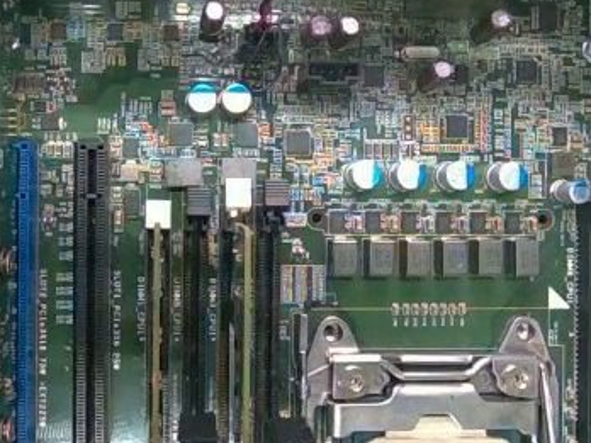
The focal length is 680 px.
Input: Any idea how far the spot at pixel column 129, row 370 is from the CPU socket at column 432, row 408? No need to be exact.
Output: ~85 mm.
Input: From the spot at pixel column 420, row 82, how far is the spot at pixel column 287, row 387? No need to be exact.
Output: ~95 mm.
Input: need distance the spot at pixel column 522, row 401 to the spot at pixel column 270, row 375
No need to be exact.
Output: ~71 mm.
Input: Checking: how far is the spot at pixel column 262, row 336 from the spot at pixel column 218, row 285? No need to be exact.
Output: ~19 mm.
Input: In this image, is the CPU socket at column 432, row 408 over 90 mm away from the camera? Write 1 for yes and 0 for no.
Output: 1
